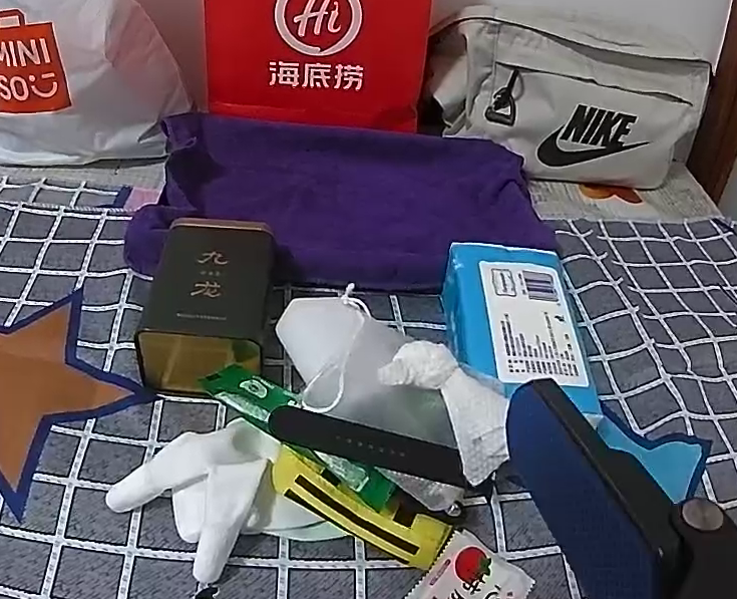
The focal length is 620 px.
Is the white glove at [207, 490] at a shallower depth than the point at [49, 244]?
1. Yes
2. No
1
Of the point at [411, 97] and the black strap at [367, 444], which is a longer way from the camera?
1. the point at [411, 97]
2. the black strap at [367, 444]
1
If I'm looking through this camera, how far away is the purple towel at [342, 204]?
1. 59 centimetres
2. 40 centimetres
1
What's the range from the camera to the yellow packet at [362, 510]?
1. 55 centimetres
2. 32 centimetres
2
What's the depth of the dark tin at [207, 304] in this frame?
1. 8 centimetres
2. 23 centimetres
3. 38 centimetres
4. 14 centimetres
3
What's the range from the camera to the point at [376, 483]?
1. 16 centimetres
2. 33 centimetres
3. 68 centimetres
2
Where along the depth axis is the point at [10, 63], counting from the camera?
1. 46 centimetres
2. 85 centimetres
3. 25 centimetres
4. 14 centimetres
1
